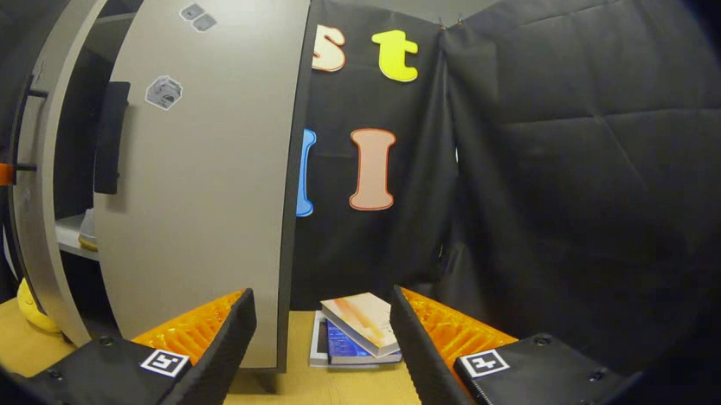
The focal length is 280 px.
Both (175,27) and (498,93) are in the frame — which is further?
(498,93)

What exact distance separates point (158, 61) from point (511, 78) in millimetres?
854

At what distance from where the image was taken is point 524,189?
0.673 m

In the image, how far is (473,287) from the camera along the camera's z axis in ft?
2.956

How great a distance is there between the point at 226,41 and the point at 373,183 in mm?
761

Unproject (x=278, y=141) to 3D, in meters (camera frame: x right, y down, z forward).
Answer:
(-0.102, -0.086, 0.326)

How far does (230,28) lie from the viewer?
256 millimetres

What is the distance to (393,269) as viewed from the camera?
3.434 feet

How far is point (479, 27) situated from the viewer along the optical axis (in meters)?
0.750

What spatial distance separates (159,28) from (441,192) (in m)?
0.993

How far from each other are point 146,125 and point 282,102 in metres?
0.174

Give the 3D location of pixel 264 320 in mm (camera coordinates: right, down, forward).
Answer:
(-135, 204, 360)

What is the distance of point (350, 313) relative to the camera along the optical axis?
27.82 inches

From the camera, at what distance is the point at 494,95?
73.7cm

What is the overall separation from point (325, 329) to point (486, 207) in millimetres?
644

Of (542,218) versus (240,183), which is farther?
(542,218)

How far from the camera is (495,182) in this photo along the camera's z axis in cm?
79.0

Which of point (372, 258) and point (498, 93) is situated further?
point (372, 258)

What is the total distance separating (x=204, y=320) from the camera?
10.1 centimetres

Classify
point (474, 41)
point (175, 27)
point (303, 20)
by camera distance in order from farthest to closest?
point (474, 41) → point (303, 20) → point (175, 27)

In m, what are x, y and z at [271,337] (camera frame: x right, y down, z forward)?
(-0.131, 0.247, 0.372)

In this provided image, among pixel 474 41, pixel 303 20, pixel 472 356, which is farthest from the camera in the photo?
pixel 474 41

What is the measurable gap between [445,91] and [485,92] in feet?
0.778
